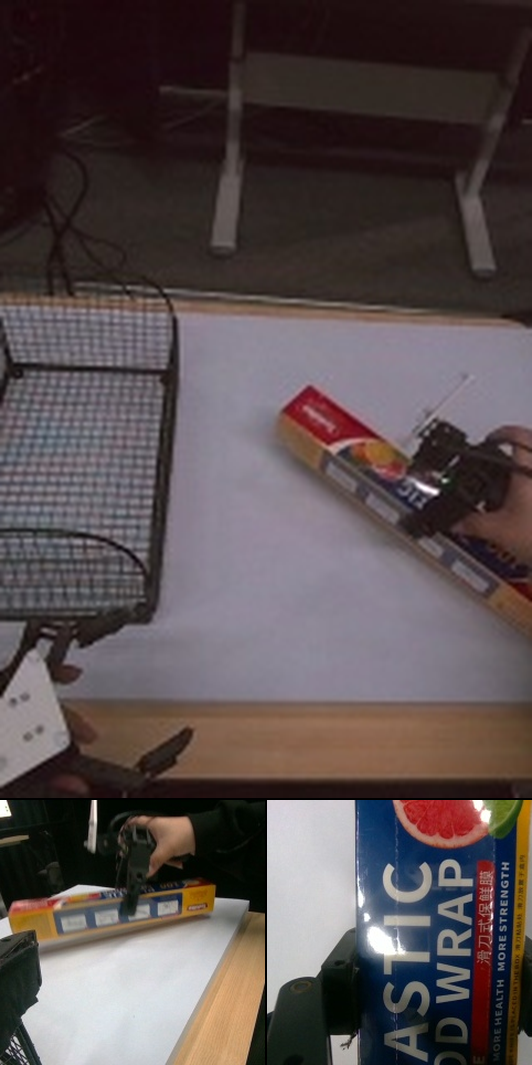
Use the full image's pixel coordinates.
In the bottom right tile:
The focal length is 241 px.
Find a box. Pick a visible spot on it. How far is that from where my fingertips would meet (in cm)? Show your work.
Where the fingertips would meet: pixel (427, 946), depth: about 11.2 cm
Box: pixel (442, 933), depth: about 6.6 cm
Ahead = object depth - fingertip depth = 6.6 - 11.2 = -4.6 cm
Right of the fingertips: about 0.0 cm
Down from the fingertips: about -0.6 cm
Total distance = sqrt(ahead^2 + right^2 + down^2) = sqrt((-4.6)^2 + 0.0^2 + (-0.6)^2) = 4.6 cm
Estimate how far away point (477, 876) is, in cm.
6.4
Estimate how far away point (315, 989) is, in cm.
6.1
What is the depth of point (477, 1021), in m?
0.069
